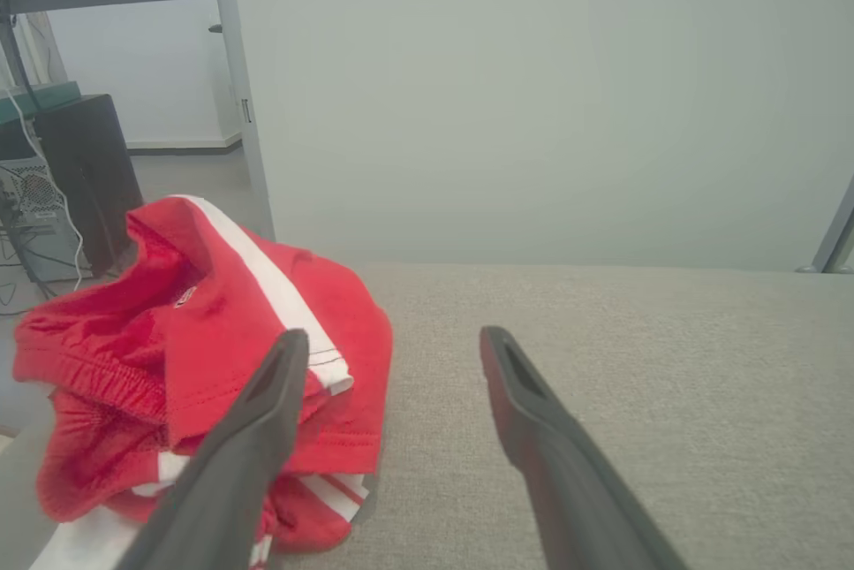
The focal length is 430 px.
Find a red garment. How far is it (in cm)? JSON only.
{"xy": [148, 344], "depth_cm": 20.8}
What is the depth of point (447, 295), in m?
0.408
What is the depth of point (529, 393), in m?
0.082
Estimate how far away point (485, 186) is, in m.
0.707
